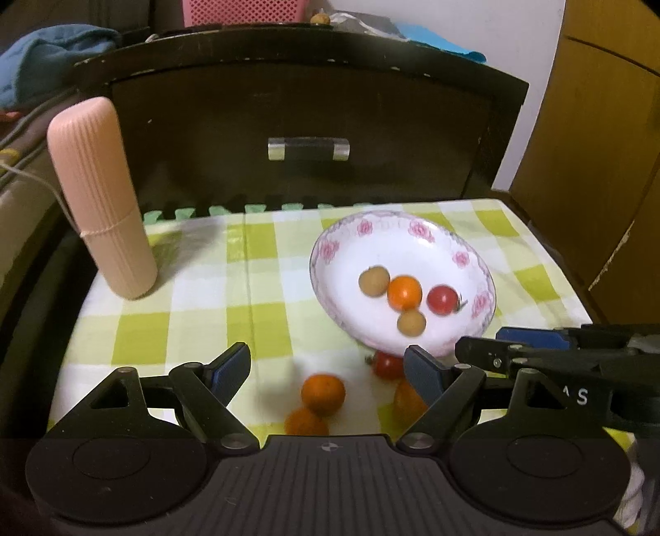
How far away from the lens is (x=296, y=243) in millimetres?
341

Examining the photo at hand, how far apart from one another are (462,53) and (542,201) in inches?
23.46

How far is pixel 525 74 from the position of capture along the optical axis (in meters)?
0.603

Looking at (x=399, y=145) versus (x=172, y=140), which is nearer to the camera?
(x=172, y=140)

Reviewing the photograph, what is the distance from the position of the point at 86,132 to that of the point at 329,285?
0.242m

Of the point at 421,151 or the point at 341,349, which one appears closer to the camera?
the point at 341,349

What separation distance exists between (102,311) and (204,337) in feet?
0.394

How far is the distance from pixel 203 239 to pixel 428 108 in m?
0.304

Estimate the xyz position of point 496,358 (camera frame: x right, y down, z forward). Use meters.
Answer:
(0.092, 0.044, 0.149)

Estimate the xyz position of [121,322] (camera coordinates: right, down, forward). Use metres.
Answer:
(-0.200, 0.042, 0.247)

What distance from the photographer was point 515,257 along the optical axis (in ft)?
1.170

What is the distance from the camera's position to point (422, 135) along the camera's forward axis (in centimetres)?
33.8

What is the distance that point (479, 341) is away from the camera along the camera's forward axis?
16.3 centimetres

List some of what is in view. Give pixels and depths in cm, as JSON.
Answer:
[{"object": "dark wooden cabinet", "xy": [305, 120], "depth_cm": 30.8}, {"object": "orange tomato", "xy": [404, 292], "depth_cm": 26.7}, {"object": "ribbed pink cylinder", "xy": [101, 198], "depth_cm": 17.7}, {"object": "red tomato", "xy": [387, 364], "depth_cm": 23.7}]

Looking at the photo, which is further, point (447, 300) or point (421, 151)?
point (421, 151)

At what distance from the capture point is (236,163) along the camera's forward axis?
332 mm

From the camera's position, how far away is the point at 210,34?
0.214 m

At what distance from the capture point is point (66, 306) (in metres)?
0.243
